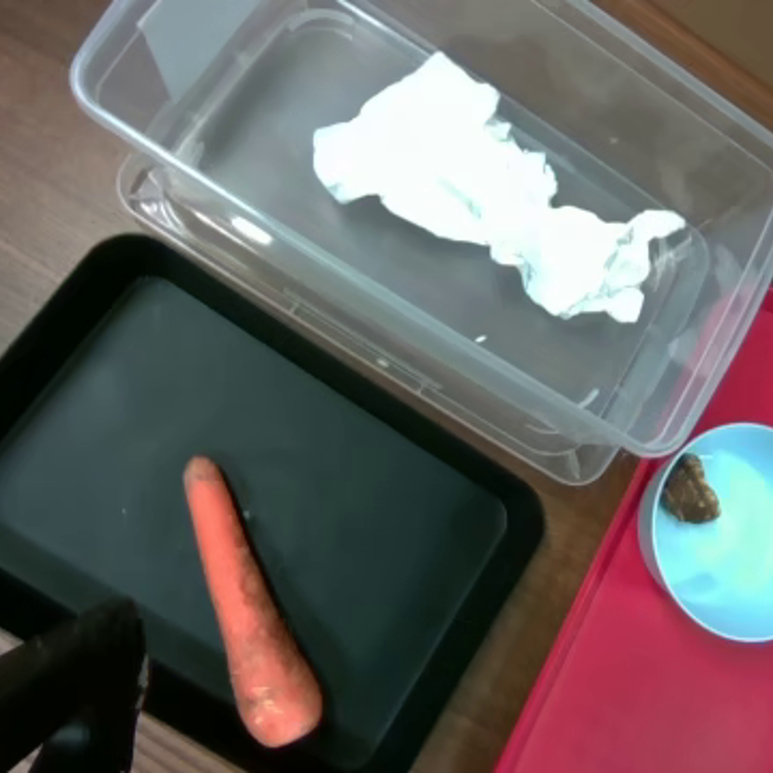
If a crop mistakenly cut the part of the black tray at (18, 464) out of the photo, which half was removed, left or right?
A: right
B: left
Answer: B
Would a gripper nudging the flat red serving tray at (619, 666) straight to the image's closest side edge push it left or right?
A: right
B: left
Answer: A
